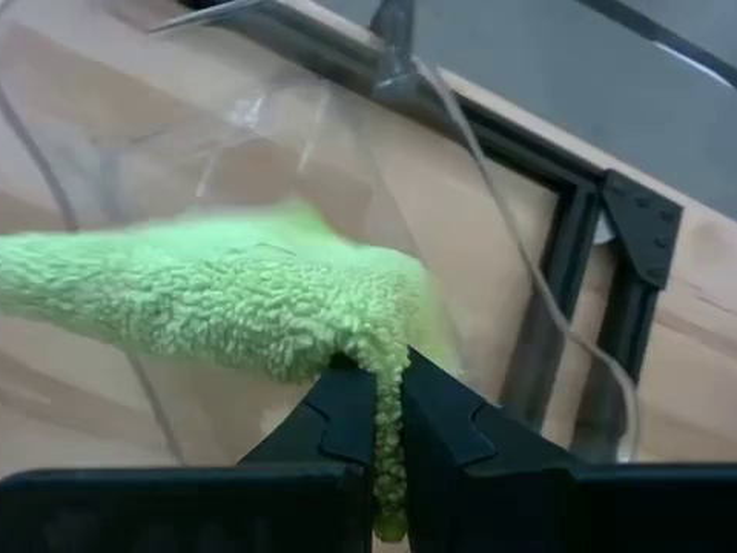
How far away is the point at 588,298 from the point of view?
1.068ft

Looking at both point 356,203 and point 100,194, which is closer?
point 100,194

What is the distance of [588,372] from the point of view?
317 millimetres

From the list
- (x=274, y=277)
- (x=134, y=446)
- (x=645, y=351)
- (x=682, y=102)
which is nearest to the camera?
(x=274, y=277)

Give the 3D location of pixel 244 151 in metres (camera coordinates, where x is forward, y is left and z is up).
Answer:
(0.282, 0.071, 0.072)

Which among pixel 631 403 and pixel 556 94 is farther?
pixel 556 94

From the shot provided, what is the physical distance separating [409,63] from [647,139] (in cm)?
143.7

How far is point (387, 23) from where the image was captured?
0.948 ft

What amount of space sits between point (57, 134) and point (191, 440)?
0.176 m

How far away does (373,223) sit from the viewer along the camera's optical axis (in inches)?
11.75

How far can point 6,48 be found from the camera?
0.830 ft

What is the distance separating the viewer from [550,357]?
30.6cm

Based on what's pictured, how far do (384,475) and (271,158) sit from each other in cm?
23.2

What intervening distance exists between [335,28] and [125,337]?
24.4 centimetres

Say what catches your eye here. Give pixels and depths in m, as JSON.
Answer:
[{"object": "lime green towel", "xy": [208, 300], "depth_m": 0.102}]

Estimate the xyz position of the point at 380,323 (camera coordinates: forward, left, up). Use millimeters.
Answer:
(93, -2, -9)

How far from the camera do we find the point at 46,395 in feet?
0.775

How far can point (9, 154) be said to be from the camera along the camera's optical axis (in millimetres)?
246
